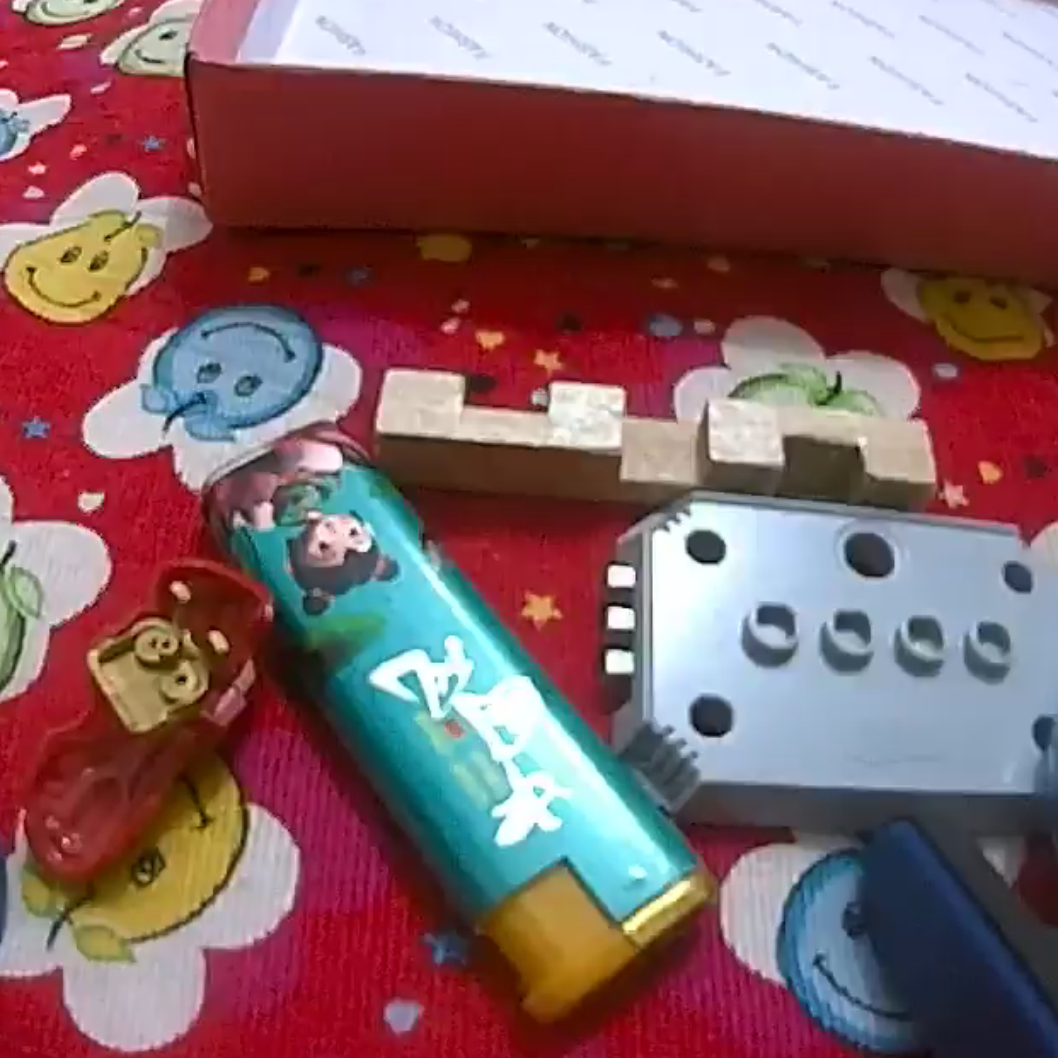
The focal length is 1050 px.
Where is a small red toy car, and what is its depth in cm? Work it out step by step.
Pixel: (174, 680)
Edge pixels: (89, 675), (190, 761)
Size in pixels = sqrt((190 - 89)^2 + (761 - 675)^2) = 133 px
Real size: about 1.4 cm
Depth = focal length * real size / size in pixels = 1050 * 1.4 / 133 = 11.1 cm
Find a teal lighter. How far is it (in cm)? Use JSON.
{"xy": [534, 827], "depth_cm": 10.2}
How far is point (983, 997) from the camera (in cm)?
7.8
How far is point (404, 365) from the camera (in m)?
0.155
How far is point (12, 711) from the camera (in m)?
0.121
